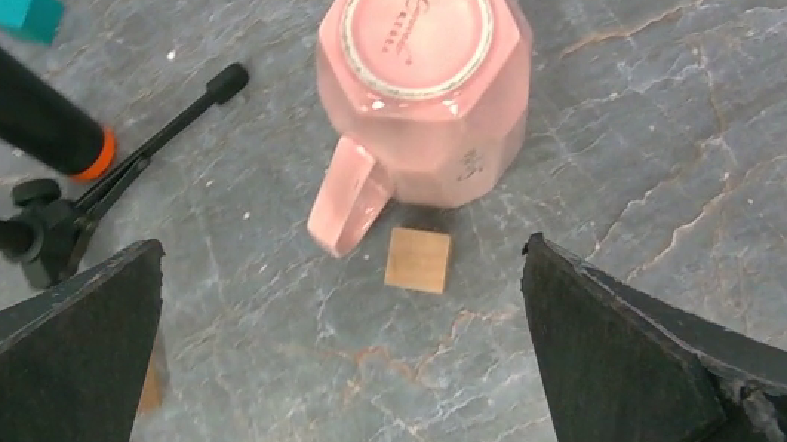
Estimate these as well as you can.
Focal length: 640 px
Operator: Are my fingertips within 19 cm of the small wooden block at (x=418, y=257)? True or false?
Robot: true
Operator: How far forward, along the gripper's axis, is the pink faceted mug at (x=423, y=45) from the tips of the jaws?
Robot: approximately 7.5 cm
Operator: By how much, and which way, is the pink faceted mug at (x=423, y=45) off to the side of the gripper?
Robot: 2.5 cm right
